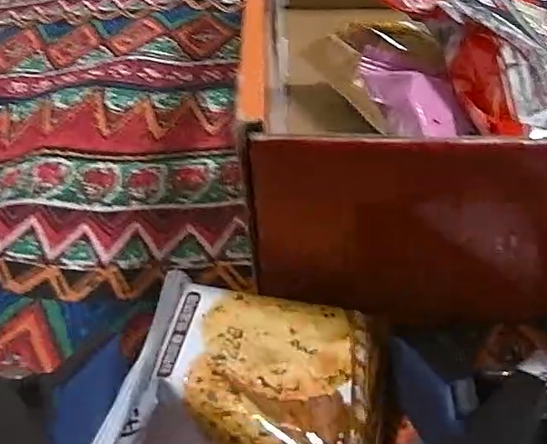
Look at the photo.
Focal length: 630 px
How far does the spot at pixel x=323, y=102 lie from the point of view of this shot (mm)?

263

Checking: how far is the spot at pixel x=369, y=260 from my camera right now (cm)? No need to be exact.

16

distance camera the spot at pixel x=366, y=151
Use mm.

132

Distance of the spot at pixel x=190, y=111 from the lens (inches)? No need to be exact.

11

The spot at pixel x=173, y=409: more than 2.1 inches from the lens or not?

yes

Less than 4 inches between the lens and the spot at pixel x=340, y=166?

no

